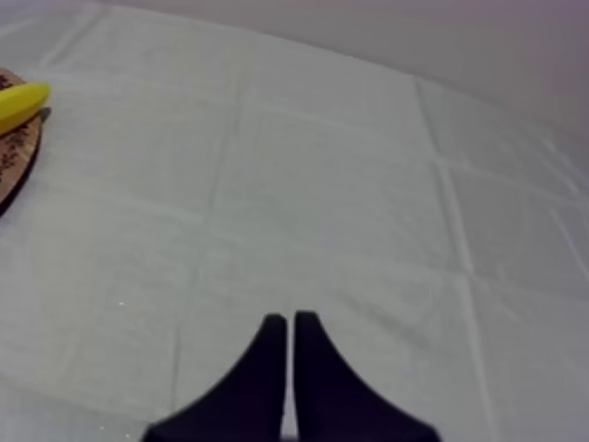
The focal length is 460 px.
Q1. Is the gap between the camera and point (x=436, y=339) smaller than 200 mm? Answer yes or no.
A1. no

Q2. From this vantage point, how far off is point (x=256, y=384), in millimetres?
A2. About 71 mm.

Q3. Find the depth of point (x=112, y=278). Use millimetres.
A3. Depth: 294 mm.

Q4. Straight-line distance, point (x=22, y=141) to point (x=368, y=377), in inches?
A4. 13.2 in or so.

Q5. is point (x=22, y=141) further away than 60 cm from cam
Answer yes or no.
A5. no

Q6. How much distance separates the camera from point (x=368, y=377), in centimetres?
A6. About 28.3 cm.

